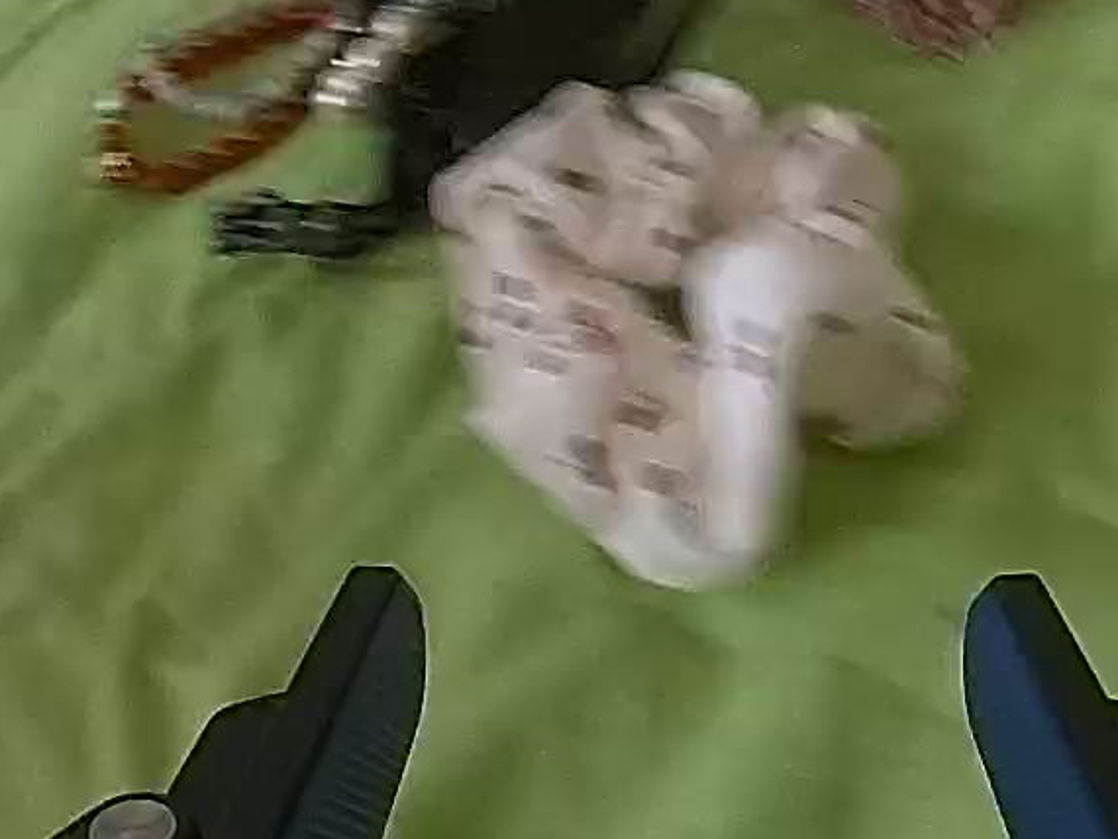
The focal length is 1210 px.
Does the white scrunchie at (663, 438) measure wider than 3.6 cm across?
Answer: Yes.
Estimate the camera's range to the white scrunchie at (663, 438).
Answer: 17.2 cm.
